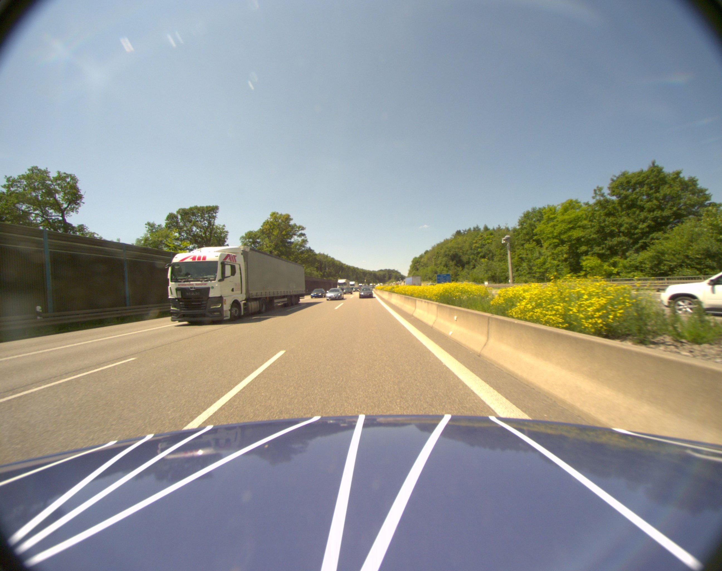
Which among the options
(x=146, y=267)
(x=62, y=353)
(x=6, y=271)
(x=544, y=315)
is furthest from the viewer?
(x=146, y=267)

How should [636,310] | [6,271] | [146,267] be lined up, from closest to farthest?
[636,310], [6,271], [146,267]

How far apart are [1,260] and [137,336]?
723 cm

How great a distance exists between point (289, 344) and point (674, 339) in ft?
24.7

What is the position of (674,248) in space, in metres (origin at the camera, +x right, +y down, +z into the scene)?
(23.27, -2.96, 18.93)

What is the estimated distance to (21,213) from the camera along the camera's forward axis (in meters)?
38.7

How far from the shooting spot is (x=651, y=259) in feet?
66.0

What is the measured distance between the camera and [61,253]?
13050 millimetres

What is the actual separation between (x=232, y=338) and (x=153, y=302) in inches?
560

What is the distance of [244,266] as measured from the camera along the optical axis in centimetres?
1425

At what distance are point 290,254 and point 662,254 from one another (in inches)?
2824

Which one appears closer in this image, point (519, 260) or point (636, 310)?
point (636, 310)

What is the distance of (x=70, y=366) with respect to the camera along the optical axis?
241 inches

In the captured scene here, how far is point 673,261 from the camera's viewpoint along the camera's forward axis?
18.4 meters

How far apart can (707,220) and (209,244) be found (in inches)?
3235

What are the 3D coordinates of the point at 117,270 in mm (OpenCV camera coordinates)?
(-15302, -1141, 15830)

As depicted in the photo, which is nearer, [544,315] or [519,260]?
[544,315]

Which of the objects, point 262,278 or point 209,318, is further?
point 262,278

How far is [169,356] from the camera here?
21.9 feet

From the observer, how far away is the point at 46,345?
352 inches

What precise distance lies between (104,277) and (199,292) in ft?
28.5

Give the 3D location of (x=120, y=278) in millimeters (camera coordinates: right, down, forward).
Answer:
(-15284, -605, 16035)

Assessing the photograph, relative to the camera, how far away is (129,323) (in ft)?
47.9
